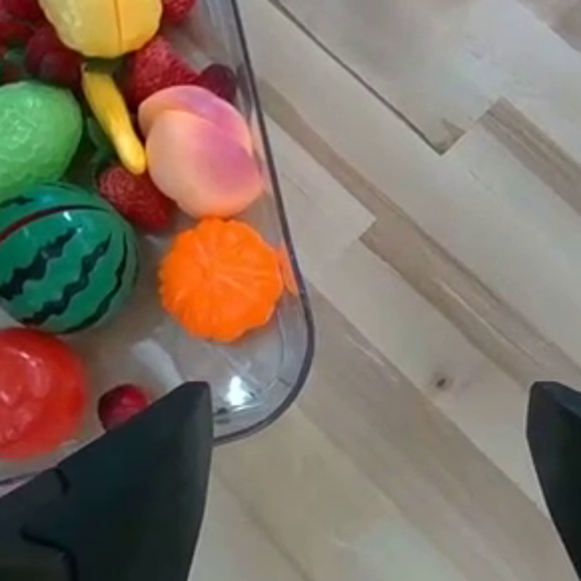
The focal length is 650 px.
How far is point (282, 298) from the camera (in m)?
0.303
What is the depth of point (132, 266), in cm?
26.7
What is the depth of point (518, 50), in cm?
32.2
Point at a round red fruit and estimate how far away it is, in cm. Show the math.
Pixel: (12, 392)
Edges: (14, 328), (14, 460)
Apparent size = 460 − 328 = 132 px
Actual size ≈ 5.2 cm
Distance from the camera = focal length × actual size / apparent size = 650 × 5.2 / 132 = 25.6 cm
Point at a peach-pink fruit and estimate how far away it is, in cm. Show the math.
Pixel: (202, 152)
Edges: (177, 86), (220, 215)
Apparent size = √((220 − 177)² + (215 − 86)²) = 136 px
Actual size ≈ 5.9 cm
Distance from the camera = focal length × actual size / apparent size = 650 × 5.9 / 136 = 28.2 cm
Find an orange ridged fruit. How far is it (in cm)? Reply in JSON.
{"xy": [222, 276], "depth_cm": 26.5}
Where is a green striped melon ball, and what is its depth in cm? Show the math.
Pixel: (58, 258)
Edges: (4, 204), (111, 312)
Apparent size = √((111 − 4)² + (312 − 204)²) = 152 px
Actual size ≈ 5.7 cm
Distance from the camera = focal length × actual size / apparent size = 650 × 5.7 / 152 = 24.4 cm
